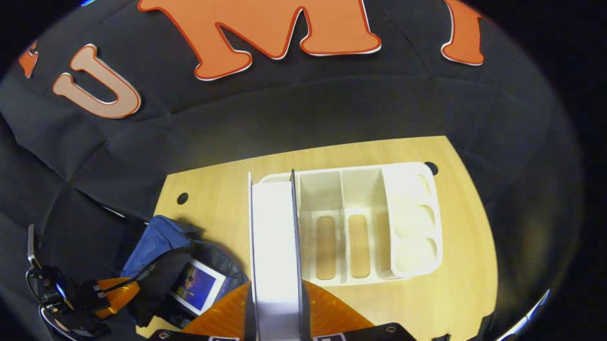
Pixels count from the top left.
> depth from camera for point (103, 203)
Maybe 55.7 centimetres.
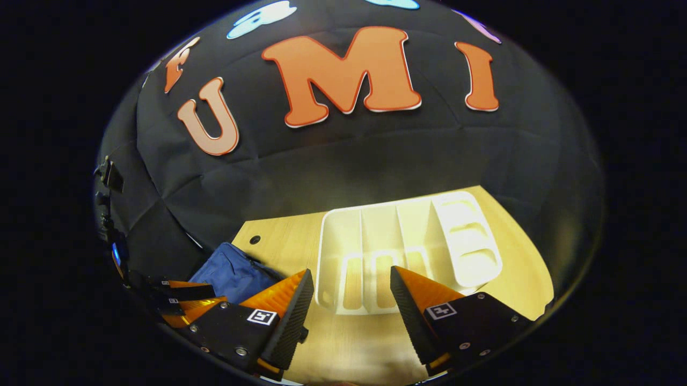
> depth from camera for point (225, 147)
Maybe 44.6 centimetres.
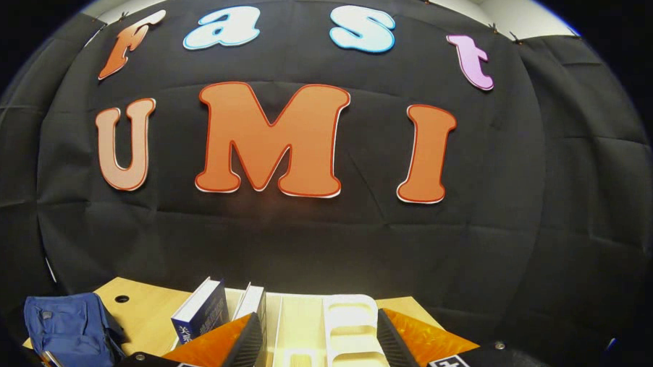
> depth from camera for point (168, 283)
Maybe 53.7 centimetres.
